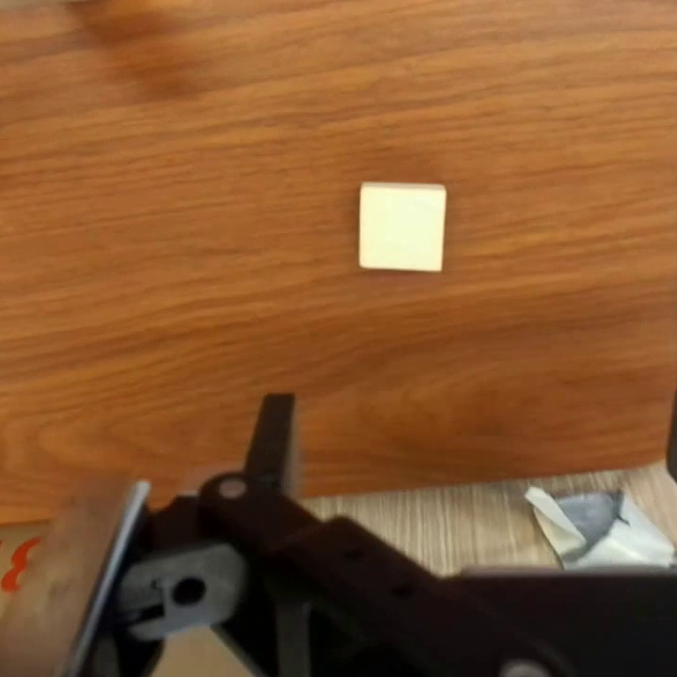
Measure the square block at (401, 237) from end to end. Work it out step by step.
True size ≈ 3.2 cm
Opposite edges: (400, 269), (403, 183)
Apparent size = √((403 − 400)² + (269 − 183)²) = 86 px
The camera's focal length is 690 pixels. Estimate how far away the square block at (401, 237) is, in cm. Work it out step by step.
Distance from the camera = focal length × true size / apparent size = 690 × 3.2 / 86 = 25.7 cm
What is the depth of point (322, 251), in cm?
27.1
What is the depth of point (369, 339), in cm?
28.3
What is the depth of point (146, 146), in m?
0.26
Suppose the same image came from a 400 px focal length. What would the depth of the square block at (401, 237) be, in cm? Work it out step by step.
Distance from the camera = focal length × true size / apparent size = 400 × 3.2 / 86 = 14.9 cm
